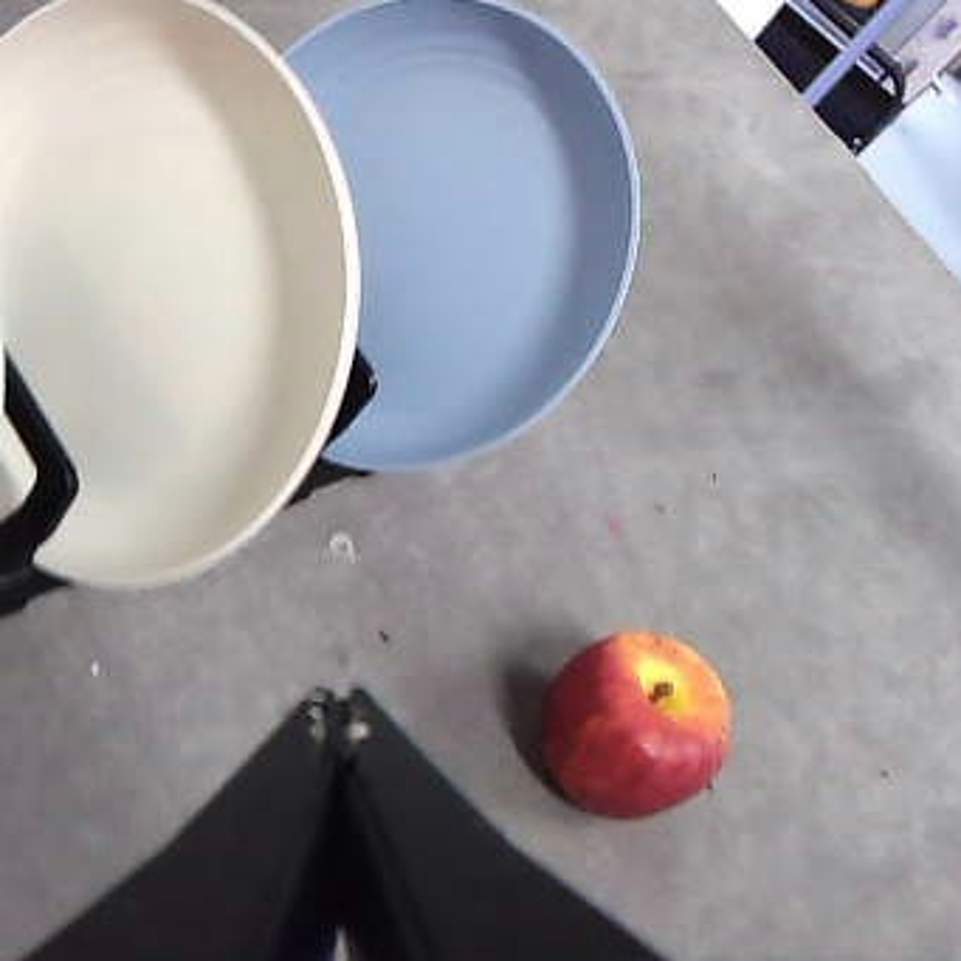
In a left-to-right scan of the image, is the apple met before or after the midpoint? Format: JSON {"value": "after"}
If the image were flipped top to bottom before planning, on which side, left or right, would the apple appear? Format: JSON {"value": "right"}
